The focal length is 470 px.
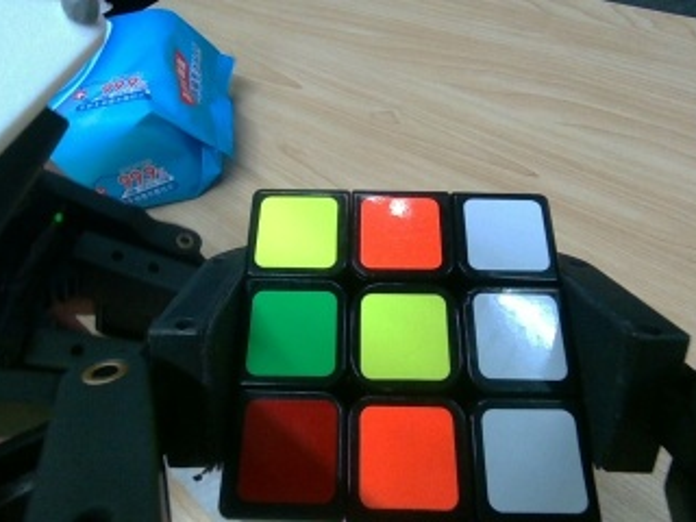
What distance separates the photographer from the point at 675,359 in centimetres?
6.6

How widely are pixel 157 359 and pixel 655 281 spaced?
0.713 feet

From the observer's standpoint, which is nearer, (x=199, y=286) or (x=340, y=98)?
(x=199, y=286)

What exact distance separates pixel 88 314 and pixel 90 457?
10.2cm

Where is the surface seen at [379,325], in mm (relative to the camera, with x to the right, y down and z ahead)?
(5, 11, 82)

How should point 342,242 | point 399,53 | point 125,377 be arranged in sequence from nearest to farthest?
point 125,377 → point 342,242 → point 399,53

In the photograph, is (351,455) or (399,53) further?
(399,53)

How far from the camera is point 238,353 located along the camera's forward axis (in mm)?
80

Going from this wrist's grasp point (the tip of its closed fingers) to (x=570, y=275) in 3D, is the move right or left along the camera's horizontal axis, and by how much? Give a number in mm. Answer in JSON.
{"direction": "right", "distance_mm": 32}

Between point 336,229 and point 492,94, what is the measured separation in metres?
0.254

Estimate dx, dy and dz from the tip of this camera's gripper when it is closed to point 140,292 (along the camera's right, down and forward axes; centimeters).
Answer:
(-6.7, 0.3, 2.1)

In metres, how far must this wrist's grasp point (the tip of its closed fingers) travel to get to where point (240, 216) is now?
0.174

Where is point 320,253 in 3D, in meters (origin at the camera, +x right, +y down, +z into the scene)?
(-0.005, -0.001, 0.088)

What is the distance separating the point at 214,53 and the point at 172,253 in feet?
0.756

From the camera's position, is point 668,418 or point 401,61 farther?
point 401,61

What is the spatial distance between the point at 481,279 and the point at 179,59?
26.0 cm

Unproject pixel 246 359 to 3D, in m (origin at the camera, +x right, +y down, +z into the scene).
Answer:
(-0.017, 0.017, 0.080)

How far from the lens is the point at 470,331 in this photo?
3.22 inches

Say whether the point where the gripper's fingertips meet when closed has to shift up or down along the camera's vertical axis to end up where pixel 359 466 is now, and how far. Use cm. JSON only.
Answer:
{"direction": "down", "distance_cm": 2.5}

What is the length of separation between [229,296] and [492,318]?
0.148ft

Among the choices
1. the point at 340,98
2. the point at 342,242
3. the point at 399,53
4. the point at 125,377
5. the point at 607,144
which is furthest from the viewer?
the point at 399,53

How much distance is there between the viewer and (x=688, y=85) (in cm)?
28.2

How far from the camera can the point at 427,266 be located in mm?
87

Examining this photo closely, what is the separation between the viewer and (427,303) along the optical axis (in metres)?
0.084

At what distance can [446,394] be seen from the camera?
7.8cm

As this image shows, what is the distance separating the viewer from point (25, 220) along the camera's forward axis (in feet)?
0.376

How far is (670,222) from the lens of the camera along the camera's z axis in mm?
226
